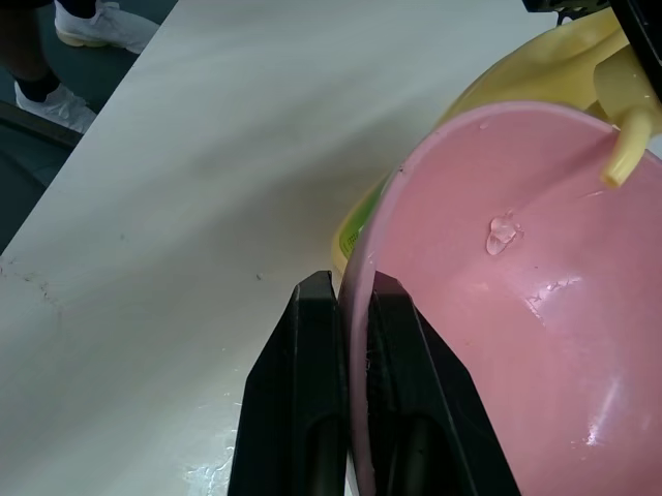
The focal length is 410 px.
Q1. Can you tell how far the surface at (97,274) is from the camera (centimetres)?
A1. 24 centimetres

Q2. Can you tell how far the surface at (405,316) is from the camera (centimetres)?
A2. 7 centimetres

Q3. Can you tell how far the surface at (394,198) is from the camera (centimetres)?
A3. 8 centimetres

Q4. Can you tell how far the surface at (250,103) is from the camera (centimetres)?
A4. 32 centimetres

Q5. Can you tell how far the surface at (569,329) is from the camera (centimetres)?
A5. 15 centimetres

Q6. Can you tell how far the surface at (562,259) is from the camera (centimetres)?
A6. 15 centimetres

